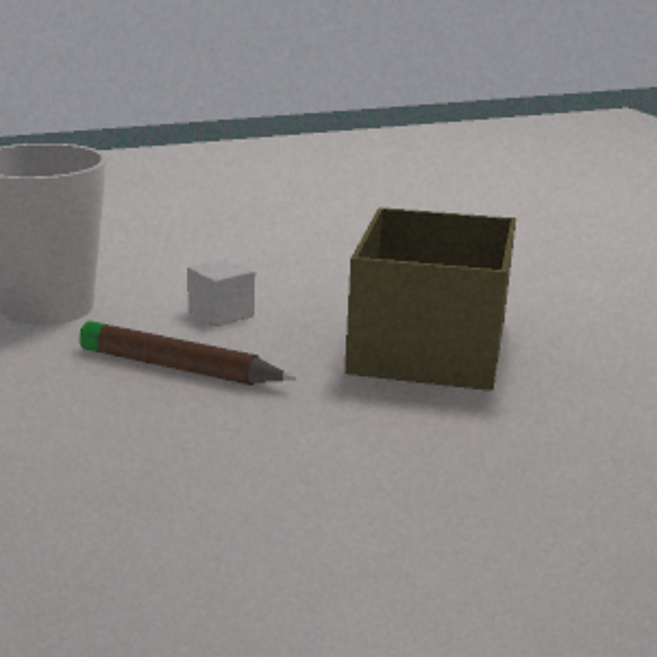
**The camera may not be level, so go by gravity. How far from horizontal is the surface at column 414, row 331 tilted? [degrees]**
90 deg.

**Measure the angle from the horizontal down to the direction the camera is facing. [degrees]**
22 deg.

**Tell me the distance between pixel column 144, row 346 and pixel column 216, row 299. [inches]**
2.5 inches.

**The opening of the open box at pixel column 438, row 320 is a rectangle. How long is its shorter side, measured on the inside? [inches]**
2.6 inches.

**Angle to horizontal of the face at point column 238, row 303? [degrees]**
90 deg.

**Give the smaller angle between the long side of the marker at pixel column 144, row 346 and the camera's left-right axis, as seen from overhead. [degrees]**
22 deg.

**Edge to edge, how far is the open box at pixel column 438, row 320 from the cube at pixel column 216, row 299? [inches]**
2.3 inches.

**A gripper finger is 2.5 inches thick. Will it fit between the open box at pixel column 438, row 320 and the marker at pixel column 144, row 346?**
No.

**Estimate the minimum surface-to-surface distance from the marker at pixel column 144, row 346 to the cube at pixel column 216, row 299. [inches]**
1.9 inches.

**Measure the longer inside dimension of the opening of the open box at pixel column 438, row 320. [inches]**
3.1 inches.

